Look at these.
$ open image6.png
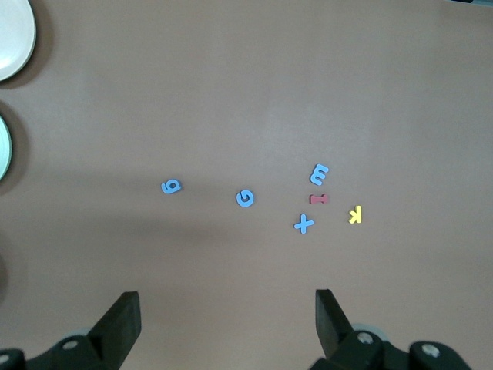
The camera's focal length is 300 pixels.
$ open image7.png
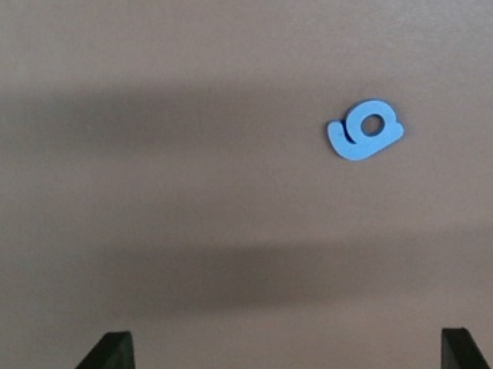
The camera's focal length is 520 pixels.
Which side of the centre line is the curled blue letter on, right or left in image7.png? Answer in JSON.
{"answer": "right"}
